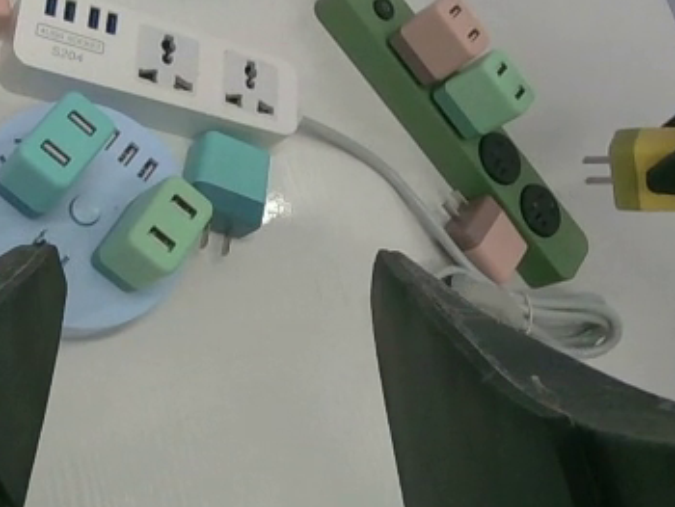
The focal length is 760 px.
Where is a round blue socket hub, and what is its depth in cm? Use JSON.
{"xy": [134, 160], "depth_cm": 36.2}
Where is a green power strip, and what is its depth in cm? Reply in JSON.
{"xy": [365, 6], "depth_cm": 47.6}
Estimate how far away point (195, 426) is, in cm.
36.6
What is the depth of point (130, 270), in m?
0.31
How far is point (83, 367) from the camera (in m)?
0.35
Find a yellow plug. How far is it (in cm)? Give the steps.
Position in the image: (639, 149)
Endpoints: (647, 128), (647, 211)
Span in pixels = 211 − 128 = 83 px
Actual span ≈ 4.3 cm
Distance = focal length × actual span / span in pixels = 760 × 4.3 / 83 = 39.4 cm
